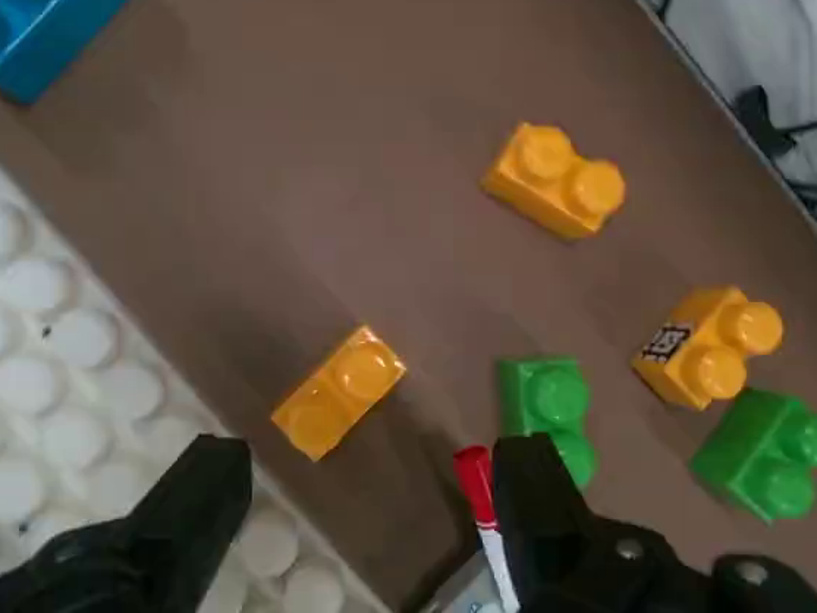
**Question:** need width of the yellow block
Measure in cm. Return JSON.
**Answer:** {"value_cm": 3.2}

**Question:** Report the longest visible dimension of the yellow block. Measure in cm. Return JSON.
**Answer:** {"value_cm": 6.0}

**Question:** From where this photo was taken, how far away is the red cap? Measure in cm. Return JSON.
**Answer:** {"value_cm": 25.7}

**Question:** So how far is the yellow block located at (338, 390) from the red cap located at (474, 478)? Measure in cm. Return JSON.
**Answer:** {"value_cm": 7.4}

**Question:** Compute the depth of the yellow block in camera coordinates. Measure in cm. Return JSON.
**Answer:** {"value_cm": 26.3}

